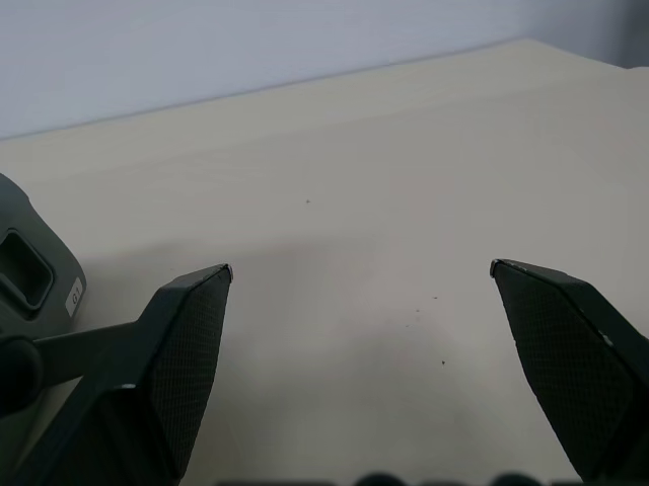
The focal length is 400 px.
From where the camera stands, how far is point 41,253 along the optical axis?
0.557 feet

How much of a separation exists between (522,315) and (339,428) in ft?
0.26

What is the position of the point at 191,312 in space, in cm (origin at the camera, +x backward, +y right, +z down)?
(-7.6, -2.5, 1.3)

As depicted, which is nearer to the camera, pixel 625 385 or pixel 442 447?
pixel 625 385

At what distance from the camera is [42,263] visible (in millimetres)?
169

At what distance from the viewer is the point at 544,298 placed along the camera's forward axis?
8.1 cm

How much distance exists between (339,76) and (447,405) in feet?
1.51

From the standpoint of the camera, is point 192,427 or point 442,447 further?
point 442,447

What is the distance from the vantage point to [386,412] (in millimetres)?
141

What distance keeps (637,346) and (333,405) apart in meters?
0.10

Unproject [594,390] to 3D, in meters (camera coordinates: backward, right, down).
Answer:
(-0.067, 0.046, 0.025)

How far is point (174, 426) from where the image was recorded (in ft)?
0.22

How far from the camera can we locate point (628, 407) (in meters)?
0.06

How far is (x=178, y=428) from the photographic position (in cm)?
7.0

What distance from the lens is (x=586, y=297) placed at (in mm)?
73

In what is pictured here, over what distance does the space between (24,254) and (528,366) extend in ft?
0.60

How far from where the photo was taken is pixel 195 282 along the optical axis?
0.268 ft

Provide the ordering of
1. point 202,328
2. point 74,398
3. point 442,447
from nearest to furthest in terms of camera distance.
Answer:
1. point 74,398
2. point 202,328
3. point 442,447

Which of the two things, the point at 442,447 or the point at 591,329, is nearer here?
the point at 591,329

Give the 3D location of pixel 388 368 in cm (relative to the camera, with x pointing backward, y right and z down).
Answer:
(-15.5, 2.7, 4.9)

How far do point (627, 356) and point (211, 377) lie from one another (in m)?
0.08

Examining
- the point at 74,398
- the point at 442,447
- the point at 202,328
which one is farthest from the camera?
the point at 442,447
